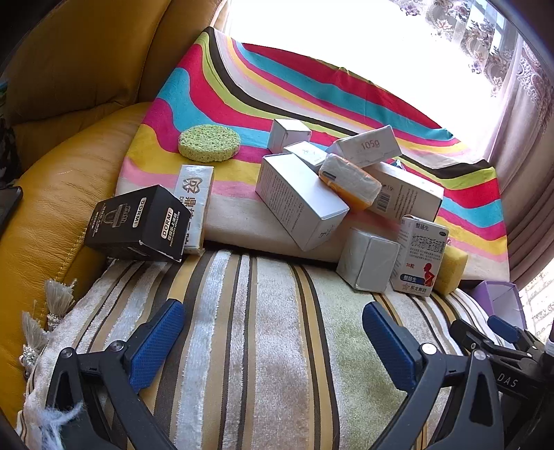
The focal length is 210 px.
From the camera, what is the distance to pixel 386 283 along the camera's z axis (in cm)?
15.7

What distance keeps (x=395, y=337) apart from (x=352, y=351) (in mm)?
41

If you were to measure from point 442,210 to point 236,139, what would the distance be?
39.8 cm

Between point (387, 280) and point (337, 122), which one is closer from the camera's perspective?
point (387, 280)

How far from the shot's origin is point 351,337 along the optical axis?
114 mm

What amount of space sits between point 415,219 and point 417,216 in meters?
0.042

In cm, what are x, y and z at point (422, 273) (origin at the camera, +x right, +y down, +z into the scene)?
(13.4, 3.0, 15.6)

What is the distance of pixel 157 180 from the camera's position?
0.189m

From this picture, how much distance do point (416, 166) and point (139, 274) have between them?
0.608 m

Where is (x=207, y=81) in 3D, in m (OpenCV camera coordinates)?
(-0.113, -0.270, 0.280)

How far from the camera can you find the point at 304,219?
163 mm

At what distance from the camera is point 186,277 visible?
0.128 meters

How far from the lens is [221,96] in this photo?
31.5 centimetres

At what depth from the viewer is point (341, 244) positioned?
190 millimetres

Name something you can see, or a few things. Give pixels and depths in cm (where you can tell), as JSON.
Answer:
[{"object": "yellow leather sofa", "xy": [69, 69]}, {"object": "rainbow-striped cushion", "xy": [215, 83], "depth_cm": 29.7}, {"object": "bright window", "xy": [462, 75]}, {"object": "striped towel cushion", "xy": [263, 346], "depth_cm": 9.8}, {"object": "green round sponge", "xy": [208, 143], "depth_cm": 22.5}, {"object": "black DORMI box", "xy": [139, 223], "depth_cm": 10.4}]

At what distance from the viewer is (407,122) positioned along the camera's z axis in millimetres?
555

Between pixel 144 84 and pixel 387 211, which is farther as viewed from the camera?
pixel 144 84

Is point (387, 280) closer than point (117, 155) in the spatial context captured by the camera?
Yes
